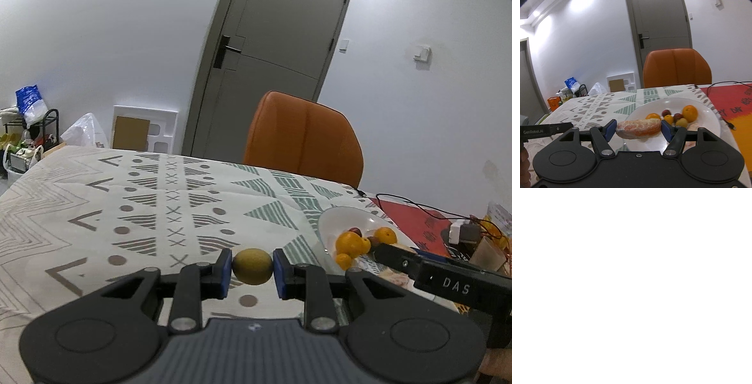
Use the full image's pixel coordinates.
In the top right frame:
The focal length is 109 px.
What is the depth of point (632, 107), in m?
0.35
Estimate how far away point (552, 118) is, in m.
0.36
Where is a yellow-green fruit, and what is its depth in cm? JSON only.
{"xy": [681, 122], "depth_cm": 21.9}
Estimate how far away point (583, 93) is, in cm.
182.2
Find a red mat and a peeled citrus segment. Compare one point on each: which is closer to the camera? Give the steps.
Red mat: pixel (730, 104), depth ≈ 27.2 cm
Peeled citrus segment: pixel (639, 128), depth ≈ 11.4 cm
Compare the depths: 11.4 < 27.2
Answer: peeled citrus segment
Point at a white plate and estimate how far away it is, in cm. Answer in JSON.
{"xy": [709, 116], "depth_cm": 20.4}
